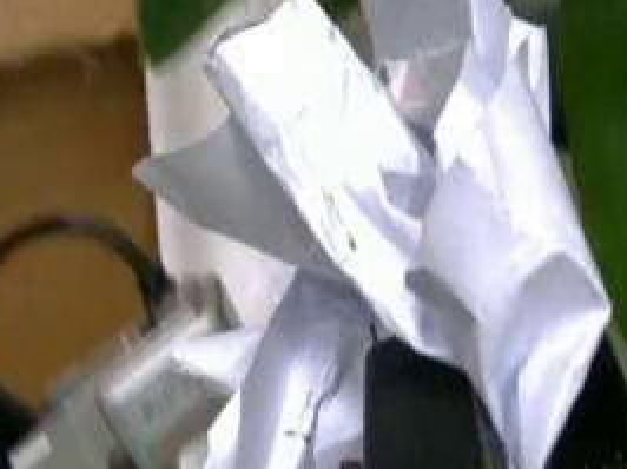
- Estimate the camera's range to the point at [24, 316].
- Depth: 84.2 cm.
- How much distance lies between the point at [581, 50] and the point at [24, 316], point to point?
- Straight line: 71.0 cm.
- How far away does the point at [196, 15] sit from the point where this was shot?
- 24.0 cm, roughly.
